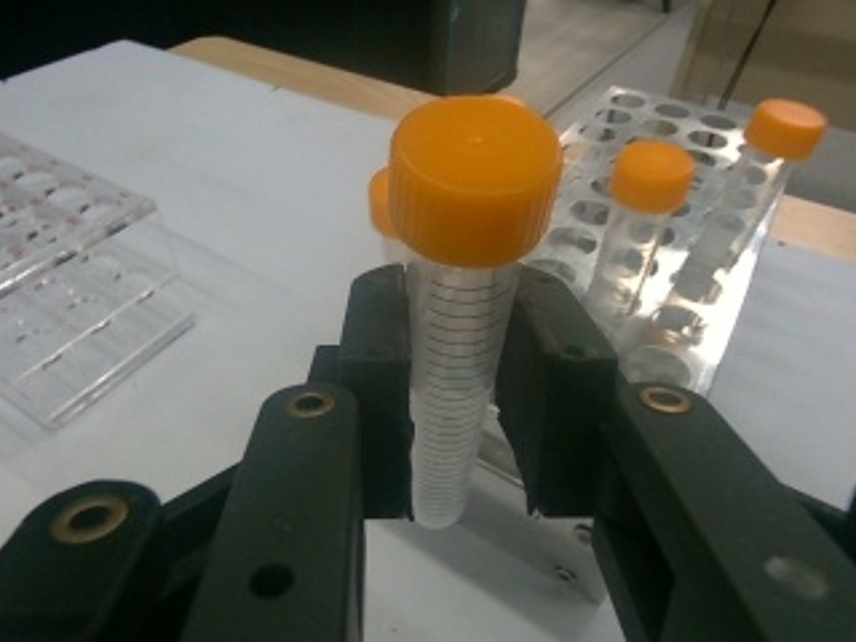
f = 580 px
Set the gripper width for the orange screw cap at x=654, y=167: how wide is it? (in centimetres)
It measures about 1.9 centimetres.
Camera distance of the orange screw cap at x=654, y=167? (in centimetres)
15.3 centimetres from the camera.
